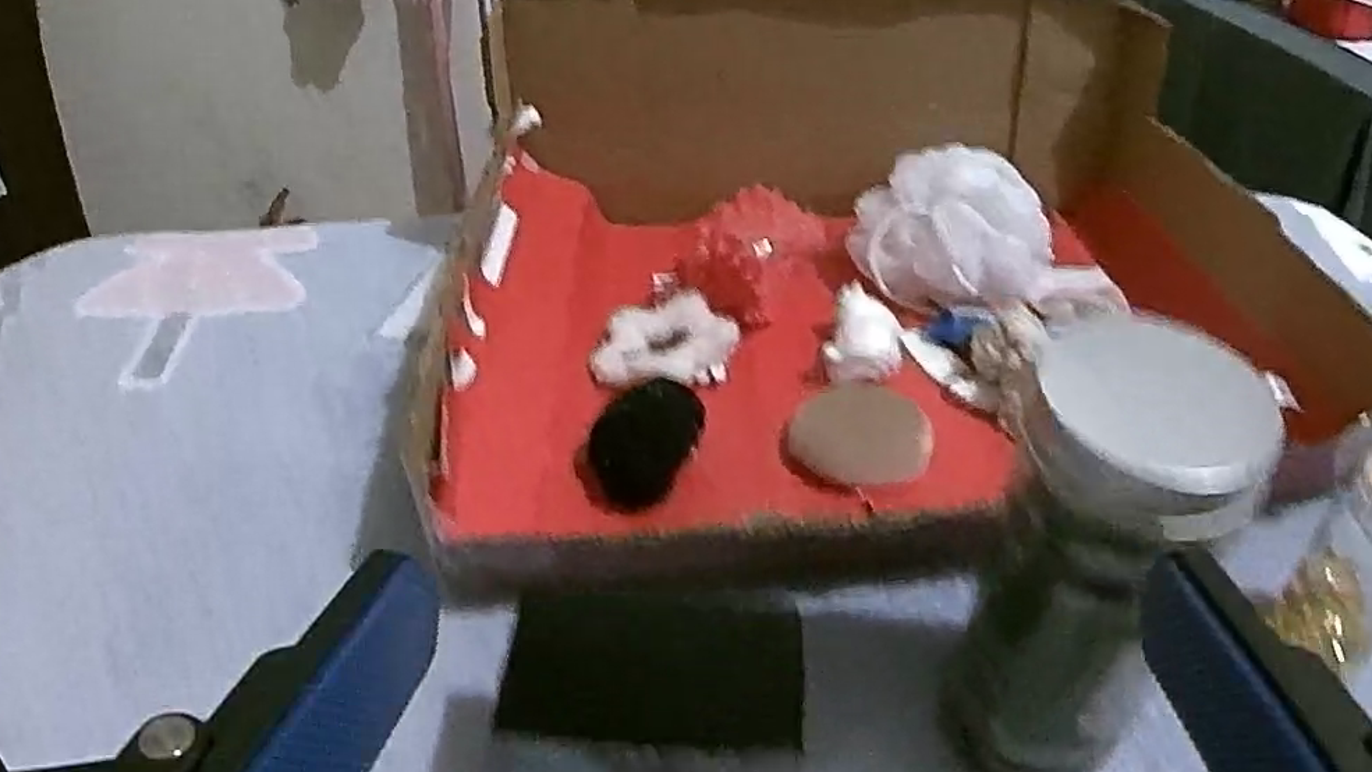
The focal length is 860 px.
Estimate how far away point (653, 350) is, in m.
0.363
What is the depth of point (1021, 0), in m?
0.435
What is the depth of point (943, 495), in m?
0.303
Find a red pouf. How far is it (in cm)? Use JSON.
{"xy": [748, 251], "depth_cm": 36.2}
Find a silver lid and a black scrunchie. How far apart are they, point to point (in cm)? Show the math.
Silver lid: pixel (1119, 500), depth ~ 15.1 cm
Black scrunchie: pixel (645, 448), depth ~ 28.3 cm
Gap in the image plane ~ 11.1 cm
Depth gap = 28.3 - 15.1 = 13.2 cm
Distance = sqrt(gap in the image plane**2 + depth gap**2) = sqrt(11.1**2 + 13.2**2) = 17.2 cm
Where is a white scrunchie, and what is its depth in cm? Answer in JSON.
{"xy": [663, 336], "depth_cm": 36.4}
